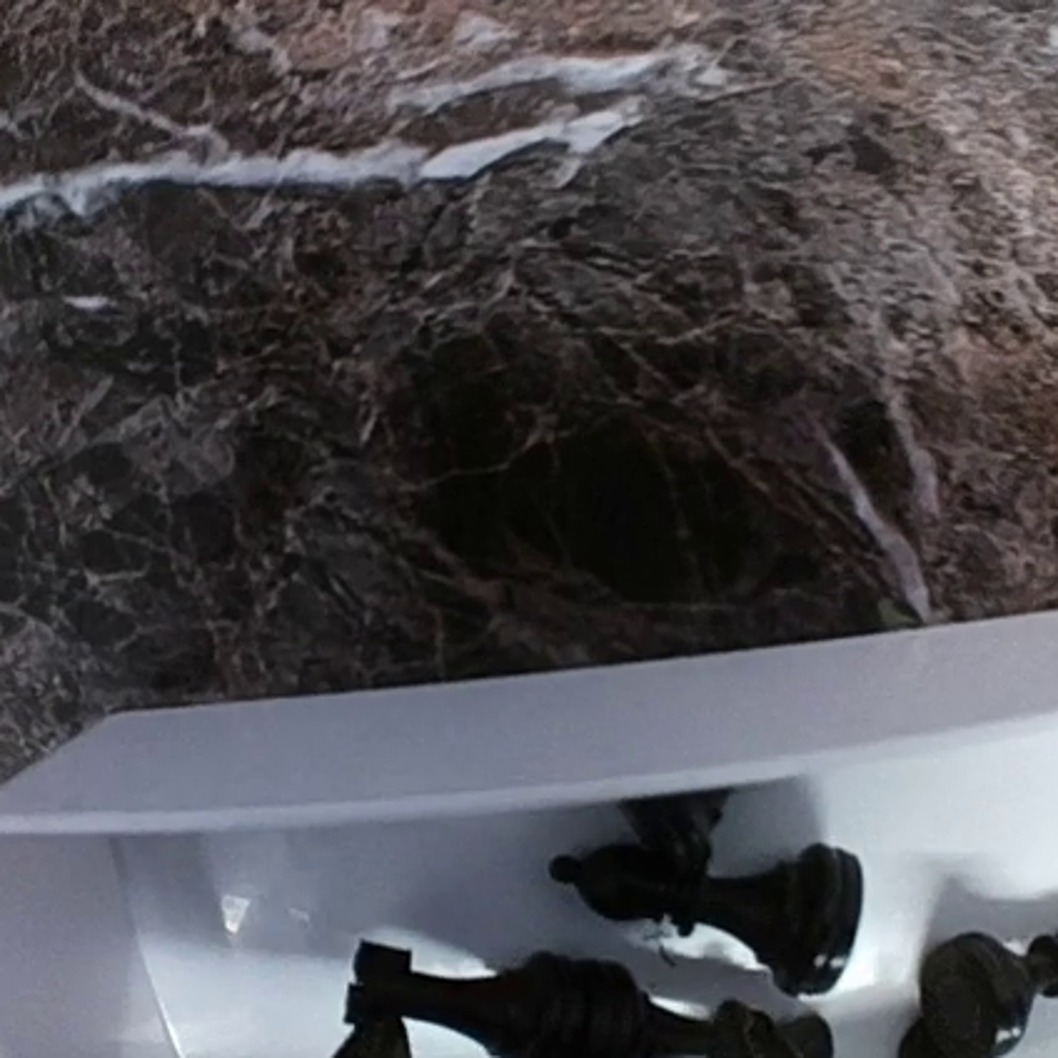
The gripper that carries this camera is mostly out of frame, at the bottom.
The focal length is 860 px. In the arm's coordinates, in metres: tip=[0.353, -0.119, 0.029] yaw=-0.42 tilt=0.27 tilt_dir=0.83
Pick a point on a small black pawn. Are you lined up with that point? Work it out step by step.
Small black pawn: at (572, 1024)
Where the gripper would land: (563, 1055)
Gap right in the image ~ 0.001 m
Gap up in the image ~ 0.005 m
Image right, in the arm's axes = (cos(yaw), sin(yaw)) = (cos(-0.42), sin(-0.42)) = (0.913, -0.408)
Image up, in the arm's axes = (-sin(yaw), cos(yaw)) = (0.408, 0.913)
Move = gap right * image right + gap up * image up = 0.001 * (0.913, -0.408) + 0.005 * (0.408, 0.913) = (0.003, 0.004) m
New position = tip + move = (0.353, -0.119) + (0.003, 0.004) = (0.356, -0.115) m
Distance to move = sqrt(0.003**2 + 0.004**2) = 0.005 m
Lined up (within 0.02 m)? 0.005 < 0.02, so yes
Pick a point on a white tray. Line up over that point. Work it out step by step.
White tray: at (150, 909)
Where the gripper would land: (563, 1055)
Gap right in the image ~ -0.055 m
Gap up in the image ~ 0.012 m
Image right, in the arm's axes = (cos(yaw), sin(yaw)) = (cos(-0.42), sin(-0.42)) = (0.913, -0.408)
Image up, in the arm's axes = (-sin(yaw), cos(yaw)) = (0.408, 0.913)
Move = gap right * image right + gap up * image up = -0.055 * (0.913, -0.408) + 0.012 * (0.408, 0.913) = (-0.045, 0.033) m
New position = tip + move = (0.353, -0.119) + (-0.045, 0.033) = (0.308, -0.086) m
Distance to move = sqrt((-0.045)**2 + 0.033**2) = 0.056 m
Lined up before the move (within 0.02 m)? 0.056 >= 0.02, so no
